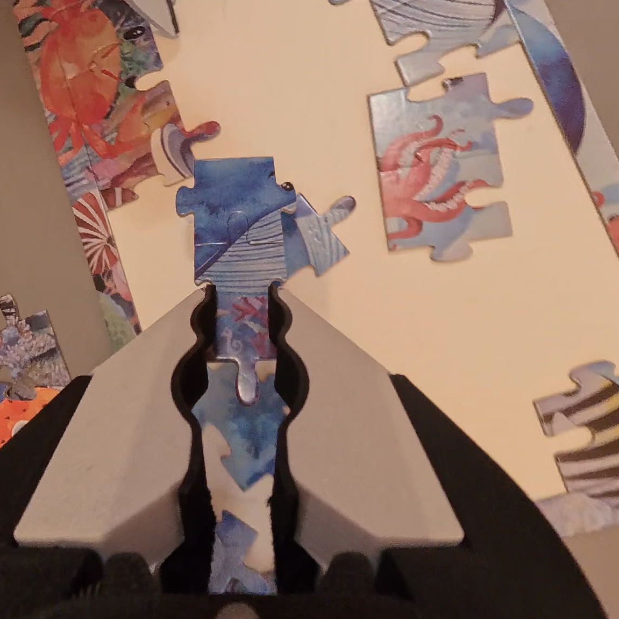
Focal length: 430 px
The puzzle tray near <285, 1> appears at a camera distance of 20.1 centimetres.
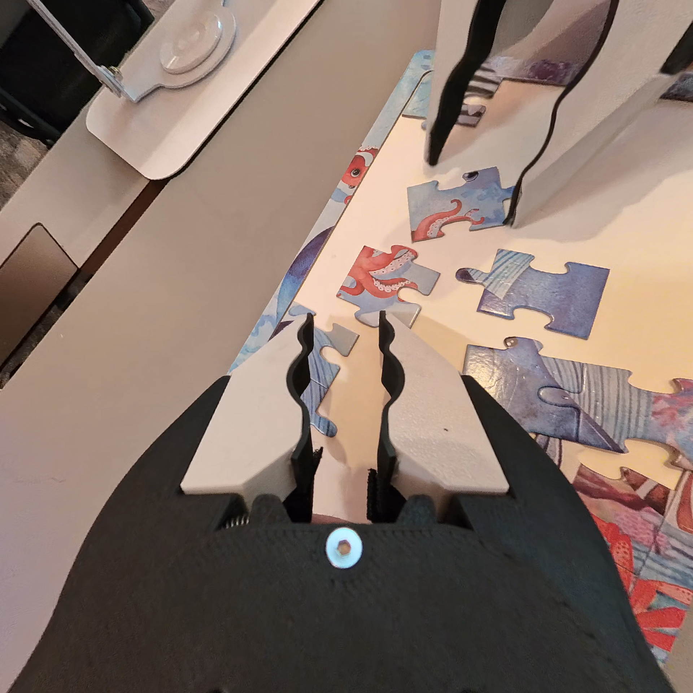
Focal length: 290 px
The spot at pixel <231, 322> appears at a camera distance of 18.4 centimetres.
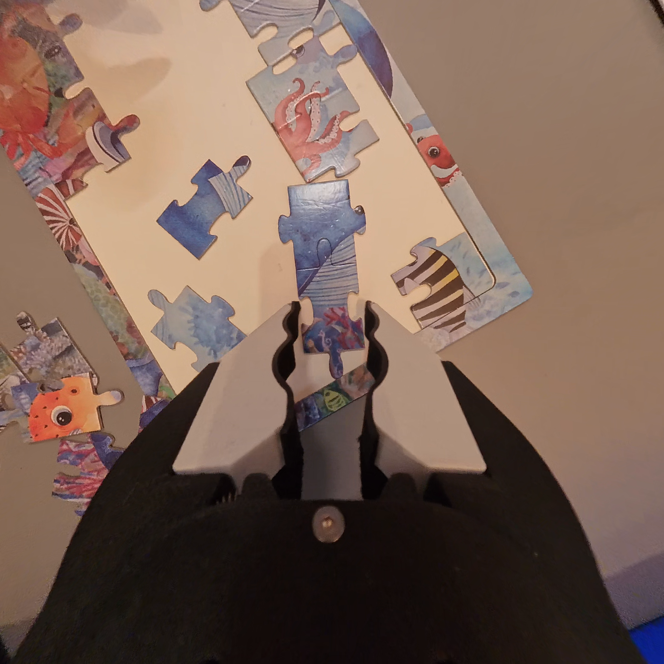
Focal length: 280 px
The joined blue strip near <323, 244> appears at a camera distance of 15.7 centimetres.
